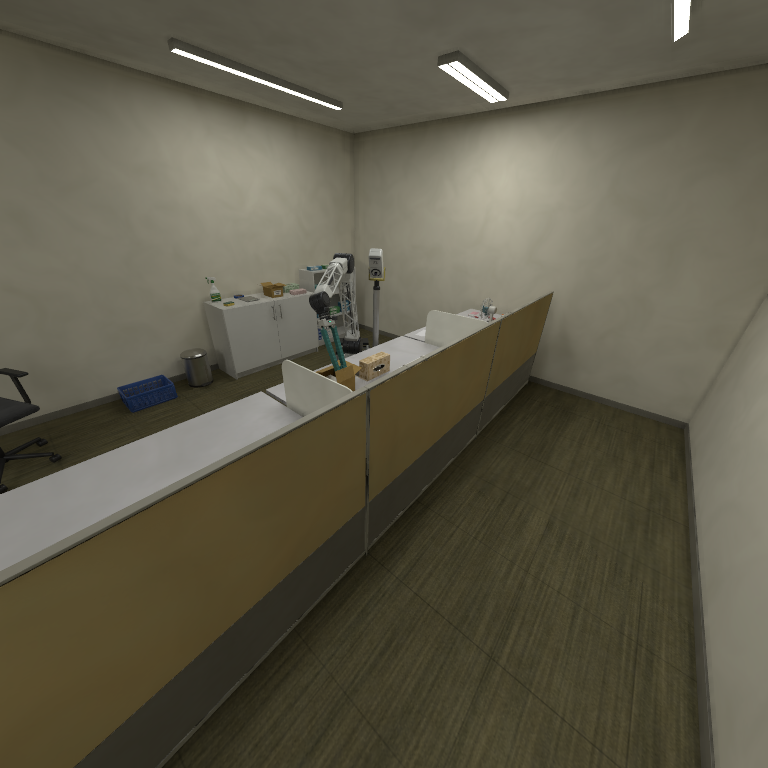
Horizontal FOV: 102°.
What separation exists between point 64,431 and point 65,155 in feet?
7.213

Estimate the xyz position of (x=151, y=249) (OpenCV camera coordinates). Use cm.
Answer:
(-221.5, -128.2, 295.1)

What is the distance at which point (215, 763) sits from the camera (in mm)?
1090

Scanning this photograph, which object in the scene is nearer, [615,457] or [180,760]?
[180,760]

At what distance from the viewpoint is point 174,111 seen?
2759 mm

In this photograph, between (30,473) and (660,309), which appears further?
(660,309)

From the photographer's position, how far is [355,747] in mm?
1134

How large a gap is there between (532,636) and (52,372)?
4.017m

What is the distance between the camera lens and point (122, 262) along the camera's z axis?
282.2 cm

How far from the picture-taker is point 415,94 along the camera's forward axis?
9.188 feet

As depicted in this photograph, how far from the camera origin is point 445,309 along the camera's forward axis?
4.223 m

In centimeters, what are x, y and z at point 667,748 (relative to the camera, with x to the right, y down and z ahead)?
(105.9, 136.2, 115.7)

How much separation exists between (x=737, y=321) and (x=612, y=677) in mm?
2881

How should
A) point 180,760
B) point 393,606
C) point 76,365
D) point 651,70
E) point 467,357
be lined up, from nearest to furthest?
1. point 180,760
2. point 393,606
3. point 467,357
4. point 651,70
5. point 76,365

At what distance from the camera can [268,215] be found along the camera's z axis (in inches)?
145.18

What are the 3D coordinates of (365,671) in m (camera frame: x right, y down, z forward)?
(-0.079, 1.229, 1.324)

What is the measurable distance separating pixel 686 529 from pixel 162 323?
15.413ft

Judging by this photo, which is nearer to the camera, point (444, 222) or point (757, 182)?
point (757, 182)

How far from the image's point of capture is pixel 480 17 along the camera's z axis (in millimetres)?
1708

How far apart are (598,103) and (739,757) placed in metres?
3.990

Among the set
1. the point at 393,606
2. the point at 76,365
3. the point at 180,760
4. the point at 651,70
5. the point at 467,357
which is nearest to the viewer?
the point at 180,760

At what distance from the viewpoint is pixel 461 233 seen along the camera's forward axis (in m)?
3.733

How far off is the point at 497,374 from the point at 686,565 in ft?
5.278
